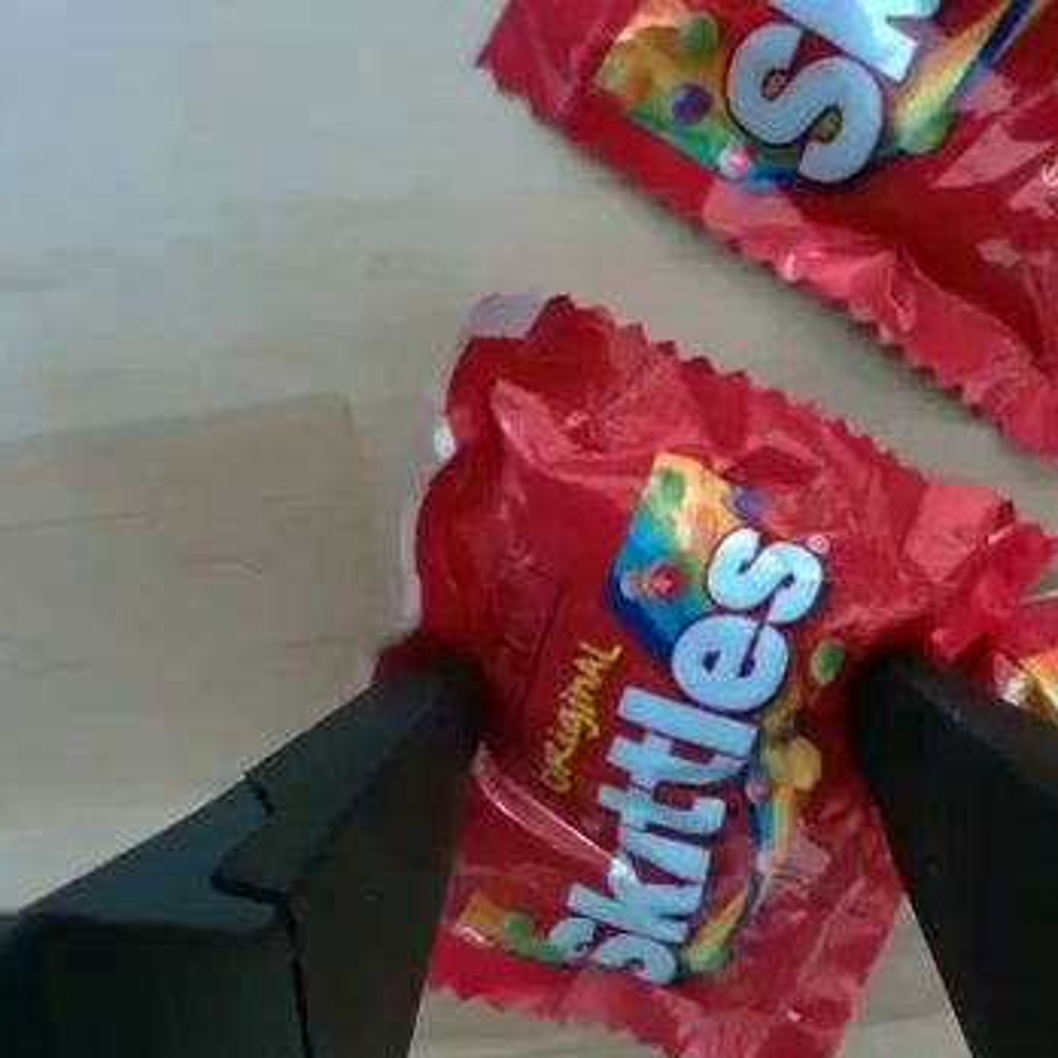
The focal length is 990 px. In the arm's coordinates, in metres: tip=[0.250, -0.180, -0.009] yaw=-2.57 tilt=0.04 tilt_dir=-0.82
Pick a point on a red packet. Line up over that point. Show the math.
Red packet: pixel (649, 746)
Going straight down, the gripper lands at: (693, 709)
Error right in the image: about -0.006 m
Error up in the image: about 0.002 m
Image right, in the arm's axes = (cos(yaw), sin(yaw)) = (cos(-2.57), sin(-2.57)) = (-0.841, -0.541)
Image up, in the arm's axes = (-sin(yaw), cos(yaw)) = (0.541, -0.841)
Move = error right * image right + error up * image up = -0.006 * (-0.841, -0.541) + 0.002 * (0.541, -0.841) = (0.006, 0.002) m
Target = tip + move = (0.250, -0.180) + (0.006, 0.002) = (0.256, -0.178) m
Distance to move = sqrt(0.006^2 + 0.002^2) = 0.006 m
Lined up to begin with (within 0.02 m)? 0.006 < 0.02, so yes
